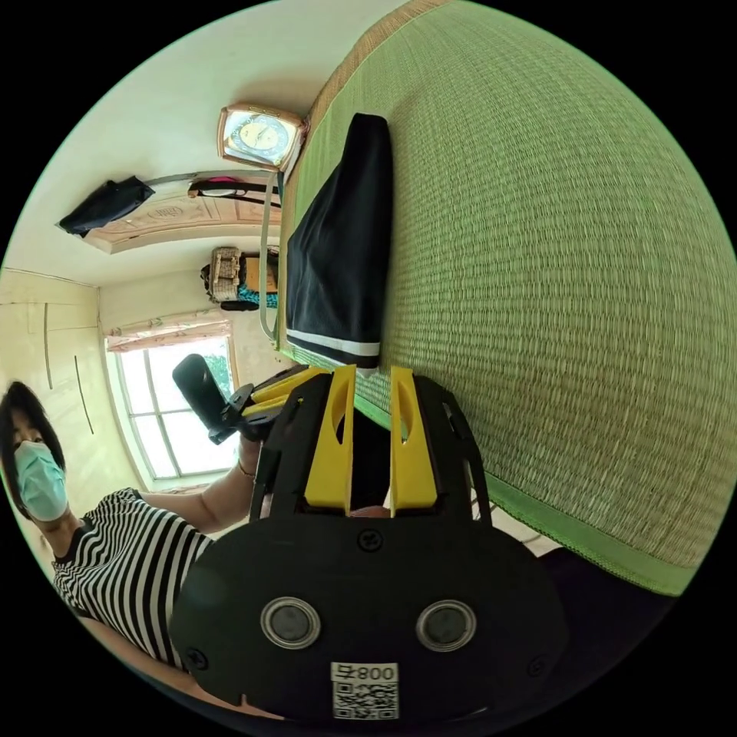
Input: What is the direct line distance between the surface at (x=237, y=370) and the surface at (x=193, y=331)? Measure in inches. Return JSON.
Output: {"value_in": 37.6}
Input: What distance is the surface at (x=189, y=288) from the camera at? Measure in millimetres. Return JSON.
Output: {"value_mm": 2363}
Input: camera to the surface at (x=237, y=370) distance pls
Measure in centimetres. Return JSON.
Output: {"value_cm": 309.3}
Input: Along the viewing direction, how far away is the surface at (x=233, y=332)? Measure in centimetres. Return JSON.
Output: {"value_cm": 292.0}
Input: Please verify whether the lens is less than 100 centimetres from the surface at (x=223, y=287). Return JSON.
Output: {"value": false}
